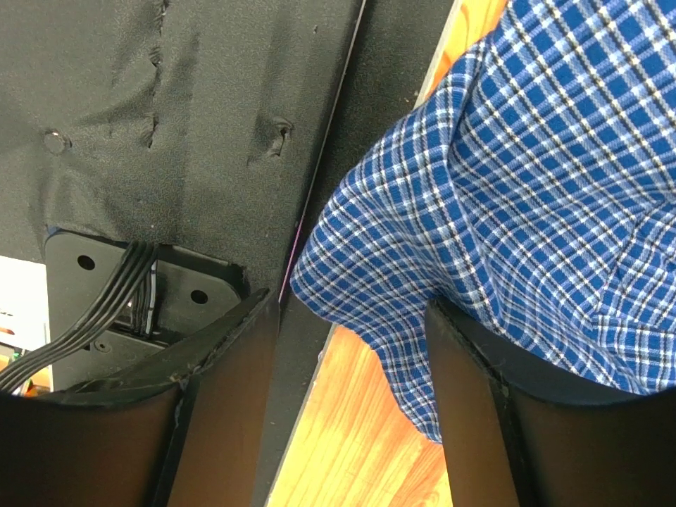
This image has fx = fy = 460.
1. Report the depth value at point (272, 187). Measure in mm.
144
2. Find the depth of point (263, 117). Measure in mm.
133
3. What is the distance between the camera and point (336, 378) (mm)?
188
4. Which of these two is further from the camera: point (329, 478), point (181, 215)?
point (329, 478)
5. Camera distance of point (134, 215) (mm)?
153
